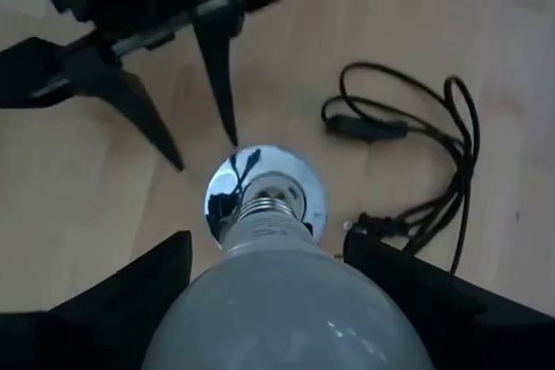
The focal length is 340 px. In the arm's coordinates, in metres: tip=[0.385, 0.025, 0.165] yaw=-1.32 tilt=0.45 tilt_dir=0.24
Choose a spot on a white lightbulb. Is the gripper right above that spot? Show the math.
White lightbulb: at (282, 299)
Going straight down, the gripper lands at: (268, 243)
Offset right in the picture: about -0.003 m
Offset up in the picture: about -0.007 m
Picture right, in the arm's axes = (cos(yaw), sin(yaw)) = (cos(-1.32), sin(-1.32)) = (0.248, -0.969)
Picture up, in the arm's axes = (-sin(yaw), cos(yaw)) = (0.969, 0.248)
Move = offset right * picture right + offset up * picture up = -0.003 * (0.248, -0.969) + (-0.007) * (0.969, 0.248) = (-0.008, 0.001) m
Target = tip + move = (0.385, 0.025) + (-0.008, 0.001) = (0.377, 0.026) m
Distance to move = sqrt((-0.008)^2 + 0.001^2) = 0.008 m
Lined up (within 0.02 m)? 0.008 < 0.02, so yes
